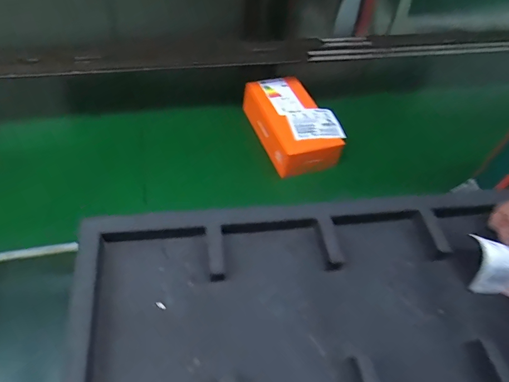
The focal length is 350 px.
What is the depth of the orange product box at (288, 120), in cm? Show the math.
Opposite edges: (269, 79), (320, 170)
True size: about 18.3 cm
Size in the image = sqrt((320 - 269)^2 + (170 - 79)^2) = 104 px
Distance from the camera = focal length * true size / size in the image = 350 * 18.3 / 104 = 61.6 cm
